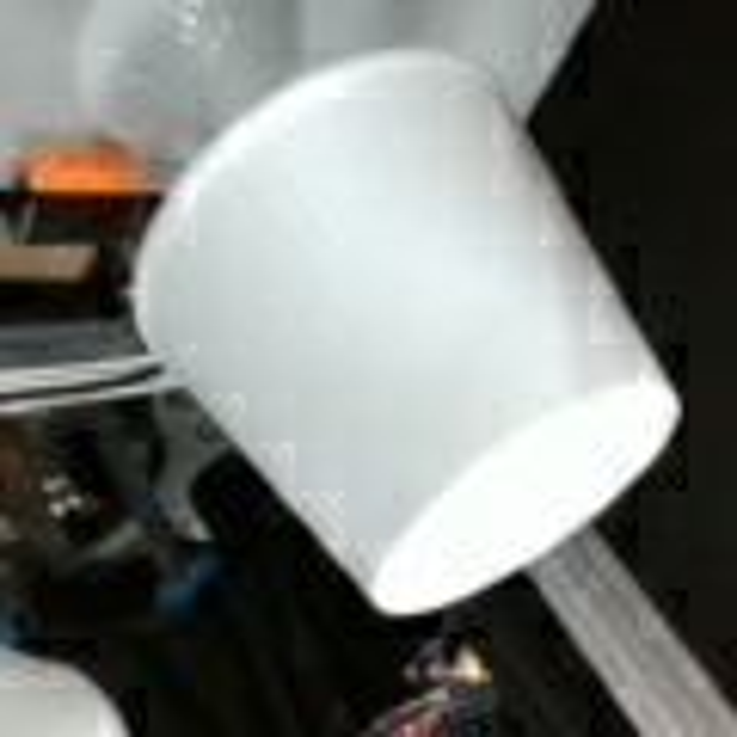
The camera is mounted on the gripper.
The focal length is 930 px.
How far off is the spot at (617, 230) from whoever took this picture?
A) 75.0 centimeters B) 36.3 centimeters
A
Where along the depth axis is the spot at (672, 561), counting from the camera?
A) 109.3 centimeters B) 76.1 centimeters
B
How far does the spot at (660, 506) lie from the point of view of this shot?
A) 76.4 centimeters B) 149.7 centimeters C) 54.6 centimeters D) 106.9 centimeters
A
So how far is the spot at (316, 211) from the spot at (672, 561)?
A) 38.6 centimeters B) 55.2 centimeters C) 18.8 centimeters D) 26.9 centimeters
B
